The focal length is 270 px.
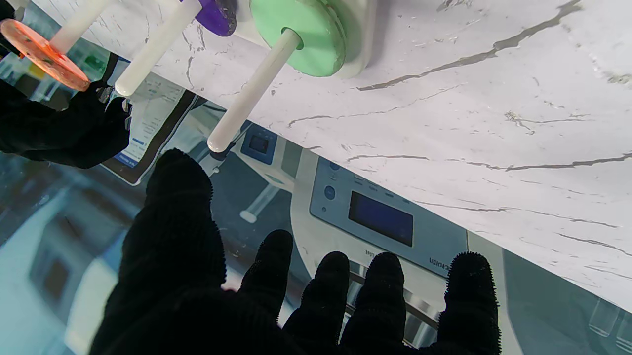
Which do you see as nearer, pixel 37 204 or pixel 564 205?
pixel 564 205

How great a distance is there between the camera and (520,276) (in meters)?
0.45

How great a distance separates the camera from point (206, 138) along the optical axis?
0.67 m

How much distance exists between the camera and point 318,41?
13.7 cm

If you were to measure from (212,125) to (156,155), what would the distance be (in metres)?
0.15

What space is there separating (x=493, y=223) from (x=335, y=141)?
0.578 feet

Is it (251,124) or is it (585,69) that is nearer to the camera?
(585,69)

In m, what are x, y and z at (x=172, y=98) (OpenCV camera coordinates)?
(-0.370, -0.241, 0.745)

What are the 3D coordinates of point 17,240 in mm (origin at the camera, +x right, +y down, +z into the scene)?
(-676, 128, 617)

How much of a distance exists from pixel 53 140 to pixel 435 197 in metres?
0.34

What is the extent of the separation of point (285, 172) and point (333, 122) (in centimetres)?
33.7

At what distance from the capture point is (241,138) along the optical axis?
651 millimetres

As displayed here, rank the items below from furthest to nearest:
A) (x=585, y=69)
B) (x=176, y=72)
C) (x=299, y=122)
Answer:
(x=176, y=72), (x=299, y=122), (x=585, y=69)

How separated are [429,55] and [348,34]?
0.04 meters

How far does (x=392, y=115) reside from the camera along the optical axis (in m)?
0.20

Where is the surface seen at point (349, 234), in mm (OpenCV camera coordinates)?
(85, 94, 525)

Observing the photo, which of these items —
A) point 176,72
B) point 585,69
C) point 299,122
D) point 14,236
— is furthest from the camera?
point 14,236

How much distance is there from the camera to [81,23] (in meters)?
0.17

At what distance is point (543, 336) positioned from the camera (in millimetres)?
414

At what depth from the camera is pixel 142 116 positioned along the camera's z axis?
73.3cm

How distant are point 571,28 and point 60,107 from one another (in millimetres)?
1149

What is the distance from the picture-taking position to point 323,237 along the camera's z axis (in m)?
0.53

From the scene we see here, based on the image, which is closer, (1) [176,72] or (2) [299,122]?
(2) [299,122]
